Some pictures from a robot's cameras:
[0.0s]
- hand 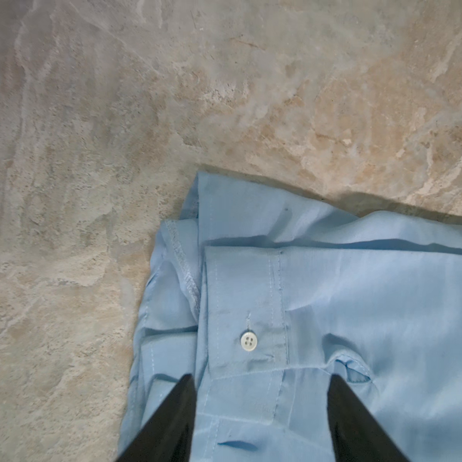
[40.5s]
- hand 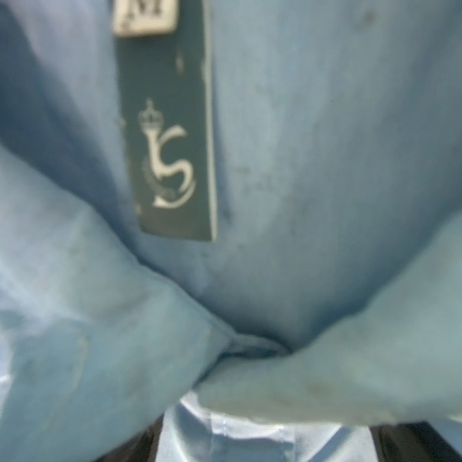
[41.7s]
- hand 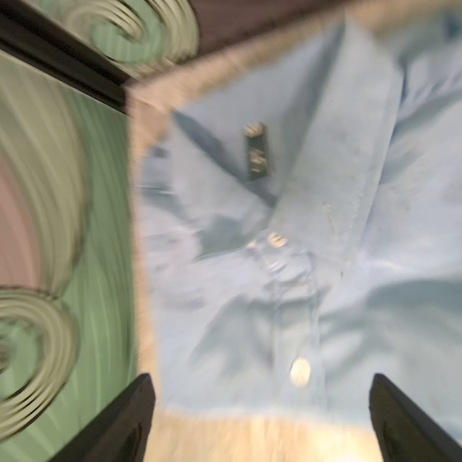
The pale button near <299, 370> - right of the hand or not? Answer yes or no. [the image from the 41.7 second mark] yes
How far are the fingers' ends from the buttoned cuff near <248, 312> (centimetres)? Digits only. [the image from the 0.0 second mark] 7.6
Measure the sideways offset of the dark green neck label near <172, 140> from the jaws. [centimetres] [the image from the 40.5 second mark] 2.2 left
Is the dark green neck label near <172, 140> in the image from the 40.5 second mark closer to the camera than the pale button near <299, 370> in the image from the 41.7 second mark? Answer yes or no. yes
